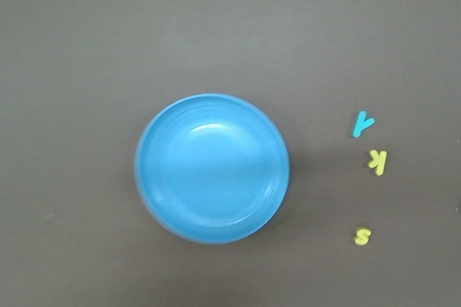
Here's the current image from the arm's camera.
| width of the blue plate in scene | 198 mm |
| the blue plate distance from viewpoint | 458 mm |
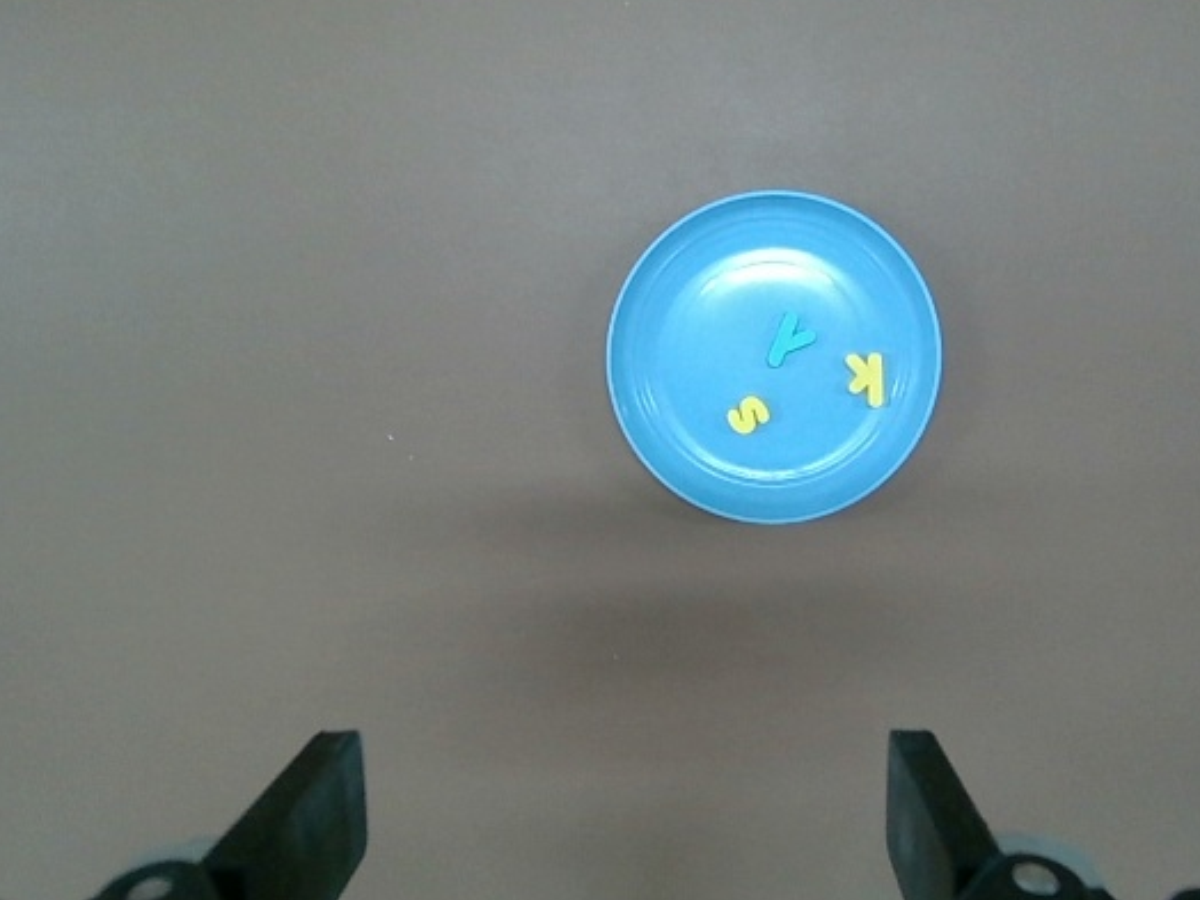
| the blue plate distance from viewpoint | 539 mm |
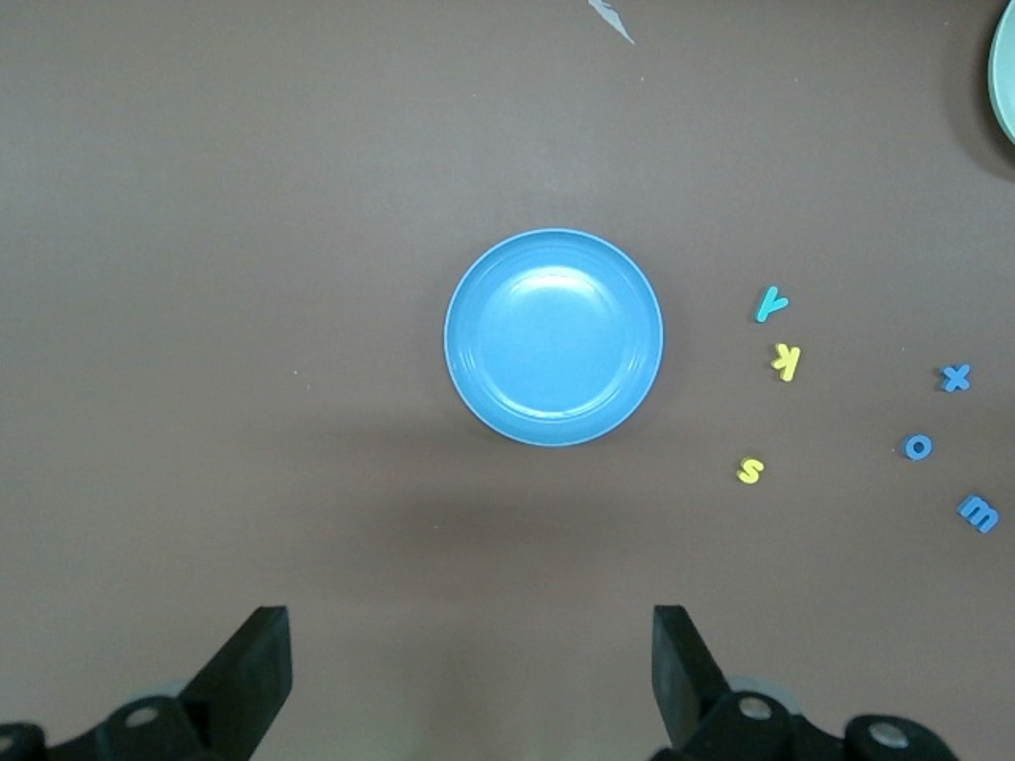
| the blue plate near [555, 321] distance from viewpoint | 571 mm |
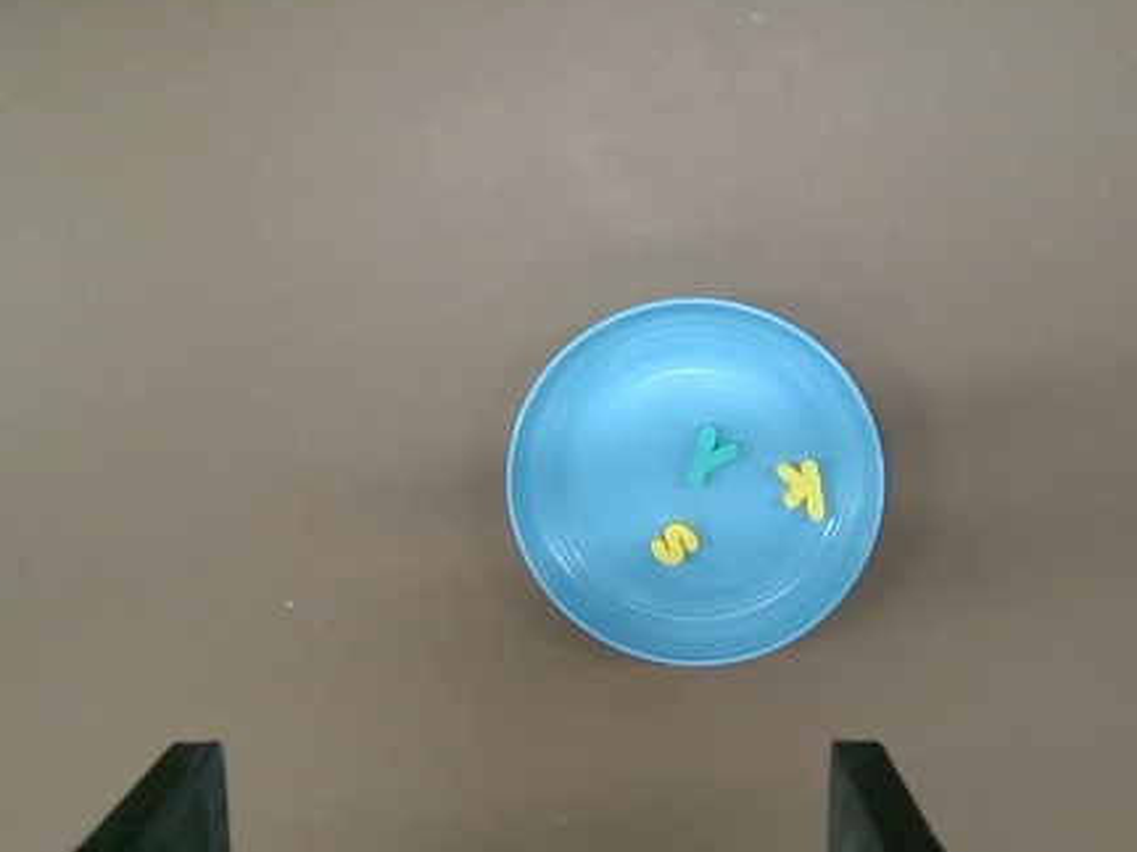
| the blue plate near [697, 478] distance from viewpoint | 551 mm |
